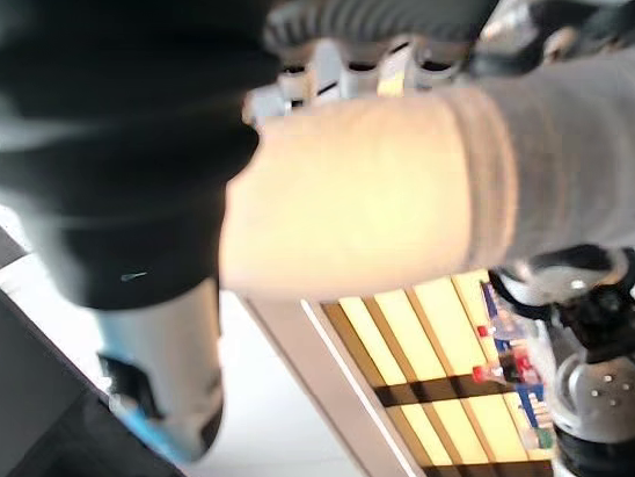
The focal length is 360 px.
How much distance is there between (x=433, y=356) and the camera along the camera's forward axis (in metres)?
1.013

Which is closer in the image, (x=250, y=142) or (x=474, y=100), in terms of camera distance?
(x=250, y=142)

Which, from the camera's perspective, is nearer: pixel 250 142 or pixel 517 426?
pixel 250 142

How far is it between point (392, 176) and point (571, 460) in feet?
1.116

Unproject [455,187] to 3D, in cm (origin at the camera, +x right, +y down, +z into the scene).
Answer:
(4.8, -1.7, 12.9)

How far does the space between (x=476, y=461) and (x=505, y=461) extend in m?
0.078

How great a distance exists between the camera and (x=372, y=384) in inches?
43.69

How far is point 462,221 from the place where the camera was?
0.435ft

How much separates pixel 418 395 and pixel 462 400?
0.116 metres

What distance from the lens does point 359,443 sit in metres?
0.952

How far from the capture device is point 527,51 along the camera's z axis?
143 mm

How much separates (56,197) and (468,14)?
94 mm

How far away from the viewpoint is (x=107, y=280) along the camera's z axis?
0.209 ft

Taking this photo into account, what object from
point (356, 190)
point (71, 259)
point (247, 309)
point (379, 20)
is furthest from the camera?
point (247, 309)

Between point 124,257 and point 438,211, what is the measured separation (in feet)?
0.339

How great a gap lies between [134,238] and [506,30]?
155 millimetres

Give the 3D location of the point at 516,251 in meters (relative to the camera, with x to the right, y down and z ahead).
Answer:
(0.076, 0.005, 0.144)

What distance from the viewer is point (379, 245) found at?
0.445ft

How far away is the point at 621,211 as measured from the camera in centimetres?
13.3

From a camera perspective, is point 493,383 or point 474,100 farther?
point 493,383

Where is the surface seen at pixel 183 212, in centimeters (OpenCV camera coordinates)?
(-2.3, -0.4, 6.3)

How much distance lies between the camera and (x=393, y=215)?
133 mm

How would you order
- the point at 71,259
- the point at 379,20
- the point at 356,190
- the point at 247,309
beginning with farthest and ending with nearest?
the point at 247,309, the point at 356,190, the point at 379,20, the point at 71,259
